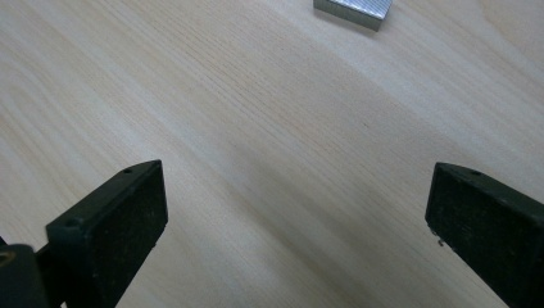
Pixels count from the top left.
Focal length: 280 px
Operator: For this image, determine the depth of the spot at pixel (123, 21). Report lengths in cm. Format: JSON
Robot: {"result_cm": 15.5}
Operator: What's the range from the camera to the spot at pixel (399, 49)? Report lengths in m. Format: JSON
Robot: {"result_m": 0.129}
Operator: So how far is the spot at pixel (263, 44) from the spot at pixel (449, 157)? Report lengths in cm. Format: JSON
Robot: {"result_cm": 10.1}
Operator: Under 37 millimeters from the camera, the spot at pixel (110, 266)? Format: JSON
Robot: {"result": false}
